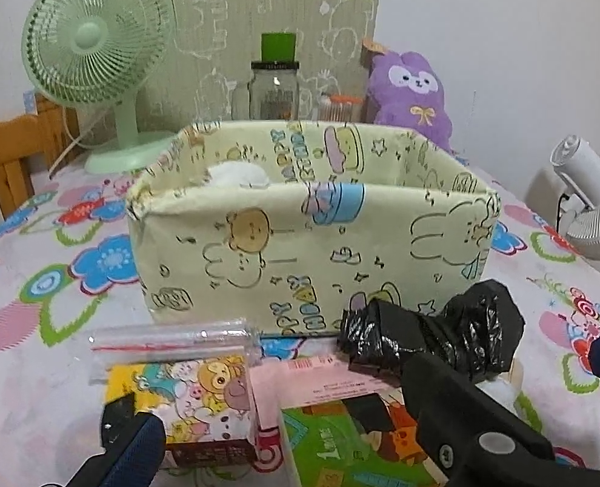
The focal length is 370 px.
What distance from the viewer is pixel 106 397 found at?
5.91 inches

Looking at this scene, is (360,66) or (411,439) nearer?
(411,439)

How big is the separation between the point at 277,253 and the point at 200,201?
0.047 m

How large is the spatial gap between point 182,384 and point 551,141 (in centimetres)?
93.9

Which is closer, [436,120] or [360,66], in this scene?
[436,120]

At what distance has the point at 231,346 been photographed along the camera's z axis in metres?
0.185

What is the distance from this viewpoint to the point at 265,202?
6.60 inches

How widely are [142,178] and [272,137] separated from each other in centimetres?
14.0

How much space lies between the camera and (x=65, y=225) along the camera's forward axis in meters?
0.361

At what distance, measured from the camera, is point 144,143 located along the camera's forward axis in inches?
21.91

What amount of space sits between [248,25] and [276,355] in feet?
1.964

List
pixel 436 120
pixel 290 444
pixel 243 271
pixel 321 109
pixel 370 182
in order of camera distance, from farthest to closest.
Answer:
pixel 321 109, pixel 436 120, pixel 370 182, pixel 243 271, pixel 290 444

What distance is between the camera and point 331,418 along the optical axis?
5.86 inches

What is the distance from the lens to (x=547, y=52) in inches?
24.65

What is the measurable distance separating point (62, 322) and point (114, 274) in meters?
0.062

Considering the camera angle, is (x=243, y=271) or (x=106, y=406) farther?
(x=243, y=271)

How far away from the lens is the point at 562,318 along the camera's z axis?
24.3cm

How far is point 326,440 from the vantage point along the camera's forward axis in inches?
5.45

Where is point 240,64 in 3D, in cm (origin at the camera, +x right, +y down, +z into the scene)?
(-10.9, -33.0, 62.1)

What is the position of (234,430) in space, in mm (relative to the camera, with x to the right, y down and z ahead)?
(-29, 78, 142)

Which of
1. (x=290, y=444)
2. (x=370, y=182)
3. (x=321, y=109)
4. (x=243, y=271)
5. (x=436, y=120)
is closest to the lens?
(x=290, y=444)

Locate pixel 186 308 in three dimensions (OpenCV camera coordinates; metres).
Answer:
(-0.062, 0.034, 0.194)

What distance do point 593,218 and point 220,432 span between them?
0.827 meters
